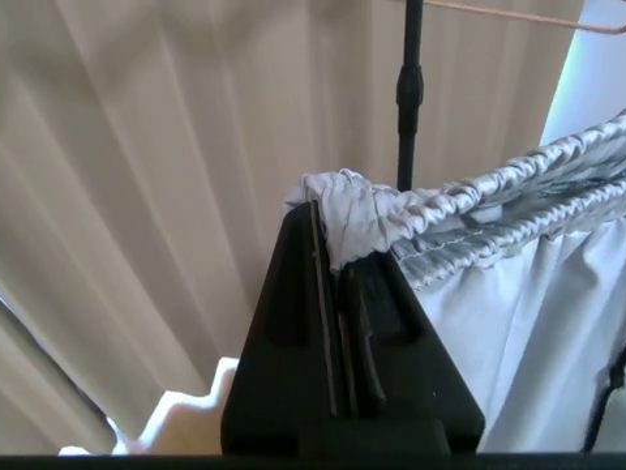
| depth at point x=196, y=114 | 69.5 cm |
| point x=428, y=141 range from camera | 105.1 cm |
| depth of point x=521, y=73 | 108.1 cm |
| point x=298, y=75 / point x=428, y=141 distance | 43.3 cm |
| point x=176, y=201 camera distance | 78.1 cm |
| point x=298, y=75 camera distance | 75.3 cm |
